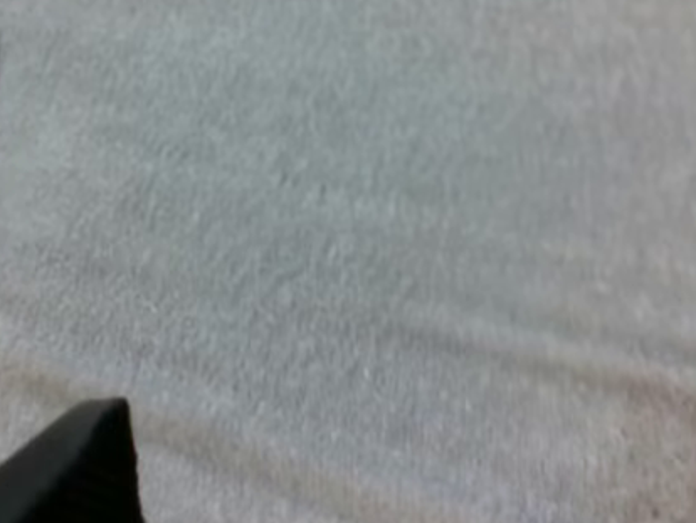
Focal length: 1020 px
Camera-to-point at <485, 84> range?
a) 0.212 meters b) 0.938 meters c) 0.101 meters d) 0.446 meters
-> d) 0.446 meters
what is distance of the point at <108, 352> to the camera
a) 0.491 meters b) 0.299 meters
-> a) 0.491 meters
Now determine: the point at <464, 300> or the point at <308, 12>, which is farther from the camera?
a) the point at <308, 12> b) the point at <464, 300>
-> a) the point at <308, 12>
